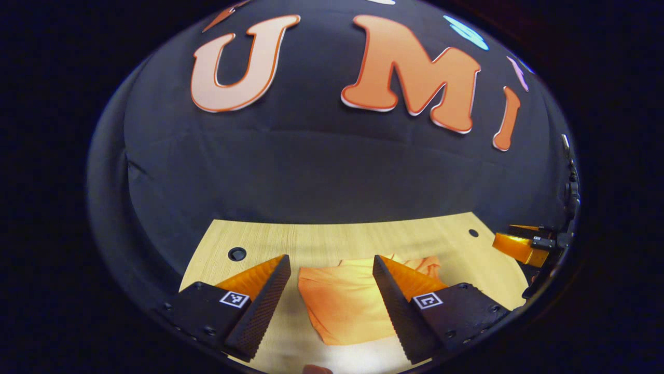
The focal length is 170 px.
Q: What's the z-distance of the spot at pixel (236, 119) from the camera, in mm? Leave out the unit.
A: 316
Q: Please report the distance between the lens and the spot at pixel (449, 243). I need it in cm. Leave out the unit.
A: 46.4
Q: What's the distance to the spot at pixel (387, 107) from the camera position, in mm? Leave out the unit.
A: 328
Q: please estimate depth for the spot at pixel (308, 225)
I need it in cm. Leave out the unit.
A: 56.3
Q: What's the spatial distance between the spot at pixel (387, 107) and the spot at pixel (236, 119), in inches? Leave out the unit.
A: 14.1
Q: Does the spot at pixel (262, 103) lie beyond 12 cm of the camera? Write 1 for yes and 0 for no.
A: 1
